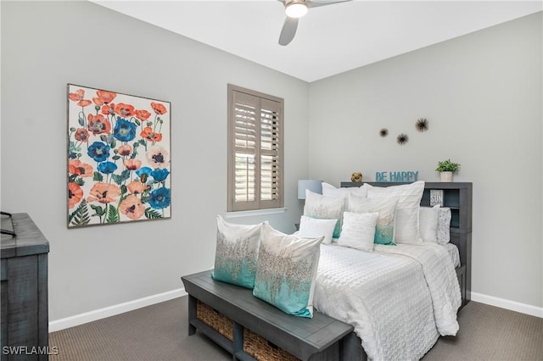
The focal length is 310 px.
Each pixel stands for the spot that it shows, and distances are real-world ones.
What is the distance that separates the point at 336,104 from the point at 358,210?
2.06 m

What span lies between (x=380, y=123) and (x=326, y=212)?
1611 millimetres

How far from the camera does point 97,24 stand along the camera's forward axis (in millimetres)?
2805

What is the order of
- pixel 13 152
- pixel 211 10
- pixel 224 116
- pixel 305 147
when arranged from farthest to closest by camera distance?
pixel 305 147 > pixel 224 116 > pixel 211 10 > pixel 13 152

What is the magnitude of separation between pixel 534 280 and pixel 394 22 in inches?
111

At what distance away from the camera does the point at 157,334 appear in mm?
2559

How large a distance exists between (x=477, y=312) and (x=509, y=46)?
8.66ft

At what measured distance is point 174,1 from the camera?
2.73m

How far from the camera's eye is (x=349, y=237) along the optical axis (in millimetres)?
2861

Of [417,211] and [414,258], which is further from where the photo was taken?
[417,211]

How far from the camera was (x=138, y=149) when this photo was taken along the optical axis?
3045 mm

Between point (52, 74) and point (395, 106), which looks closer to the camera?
point (52, 74)

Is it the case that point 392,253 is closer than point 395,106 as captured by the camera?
Yes

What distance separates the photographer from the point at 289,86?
461 centimetres

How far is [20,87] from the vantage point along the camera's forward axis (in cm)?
243

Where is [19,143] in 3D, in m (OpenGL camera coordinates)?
(-1.99, 0.29, -2.42)

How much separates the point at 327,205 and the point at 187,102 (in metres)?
1.92

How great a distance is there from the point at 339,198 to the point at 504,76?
6.68 ft

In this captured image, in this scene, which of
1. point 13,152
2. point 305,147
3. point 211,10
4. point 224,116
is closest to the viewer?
point 13,152

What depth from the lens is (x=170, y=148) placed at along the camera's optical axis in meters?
3.27

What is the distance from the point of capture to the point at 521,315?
9.57 ft

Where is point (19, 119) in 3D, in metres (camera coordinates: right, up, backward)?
(-1.98, 0.48, -2.43)

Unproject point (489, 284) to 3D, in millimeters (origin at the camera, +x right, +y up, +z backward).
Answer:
(2257, -1078, -3191)
